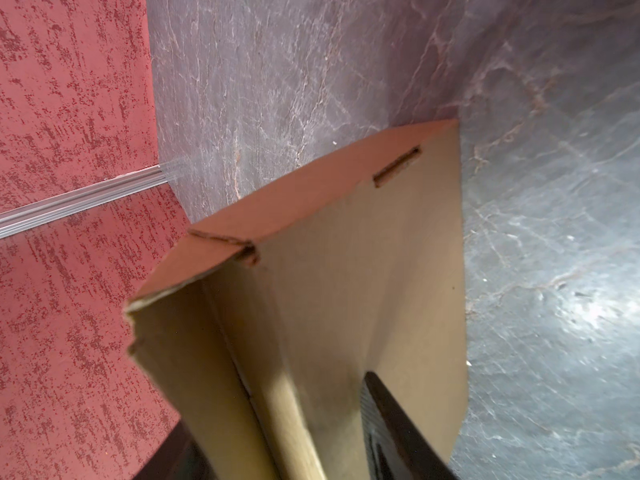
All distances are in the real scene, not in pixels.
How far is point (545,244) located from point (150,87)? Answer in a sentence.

The segment joining point (545,244) and point (150,87) has a length of 0.623 metres.

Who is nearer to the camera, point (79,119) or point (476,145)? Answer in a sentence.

Between point (79,119) and point (476,145), the one more in the foreground is point (476,145).

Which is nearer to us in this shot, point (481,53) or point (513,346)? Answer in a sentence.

Weighing point (481,53) against point (513,346) for camera distance, the nearer is point (481,53).

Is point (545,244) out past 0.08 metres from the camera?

yep

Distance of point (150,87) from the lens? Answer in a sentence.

The distance from the camera to point (150,87) comes out to 0.484 metres.

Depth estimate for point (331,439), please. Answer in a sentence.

Point (331,439) is at a depth of 0.084 metres.

